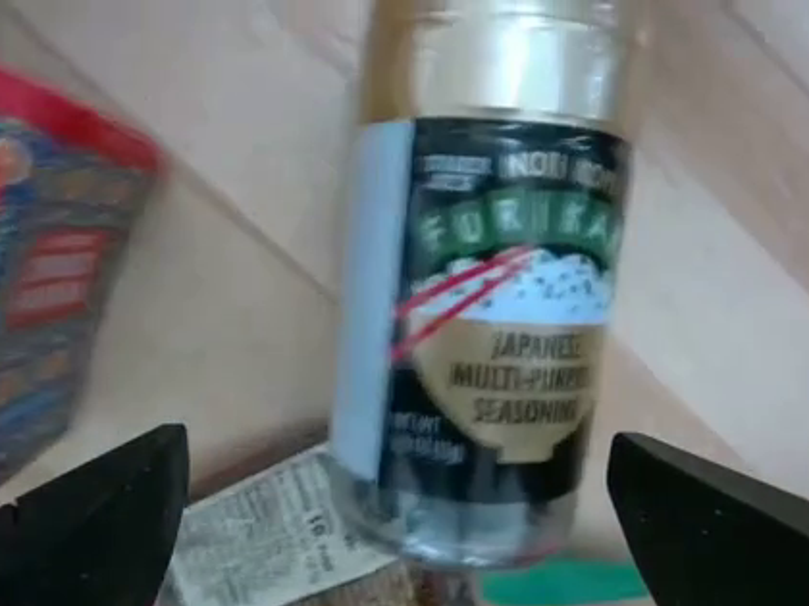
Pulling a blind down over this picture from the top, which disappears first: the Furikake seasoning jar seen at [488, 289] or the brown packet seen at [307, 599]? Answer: the Furikake seasoning jar
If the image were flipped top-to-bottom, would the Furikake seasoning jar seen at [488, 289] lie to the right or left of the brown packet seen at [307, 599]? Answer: right
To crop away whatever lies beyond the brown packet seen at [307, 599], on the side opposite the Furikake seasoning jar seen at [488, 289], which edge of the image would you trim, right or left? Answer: left
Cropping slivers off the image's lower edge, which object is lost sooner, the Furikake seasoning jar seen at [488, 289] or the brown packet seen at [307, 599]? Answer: the brown packet
